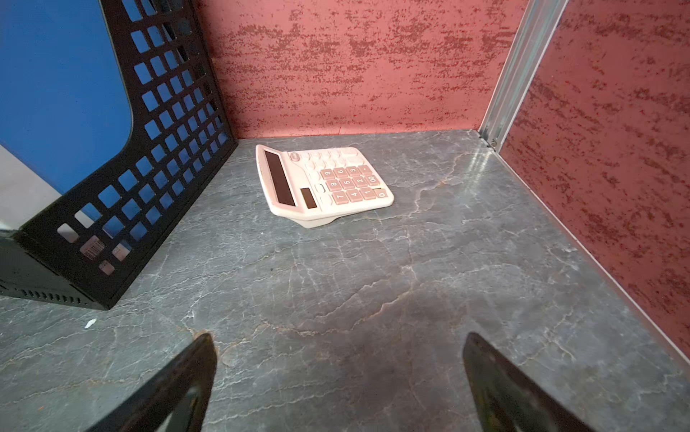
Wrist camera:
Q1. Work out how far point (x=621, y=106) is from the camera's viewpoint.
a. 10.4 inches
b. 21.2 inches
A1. a

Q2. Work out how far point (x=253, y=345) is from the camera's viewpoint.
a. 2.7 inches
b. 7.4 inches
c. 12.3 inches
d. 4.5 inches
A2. b

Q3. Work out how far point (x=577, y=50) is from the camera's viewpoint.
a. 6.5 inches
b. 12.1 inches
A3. b

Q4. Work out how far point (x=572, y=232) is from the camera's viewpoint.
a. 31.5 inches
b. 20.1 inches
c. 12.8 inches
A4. c

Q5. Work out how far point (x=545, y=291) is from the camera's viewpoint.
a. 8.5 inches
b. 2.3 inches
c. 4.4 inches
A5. a

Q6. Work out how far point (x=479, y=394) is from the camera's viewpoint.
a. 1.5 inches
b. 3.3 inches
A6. b

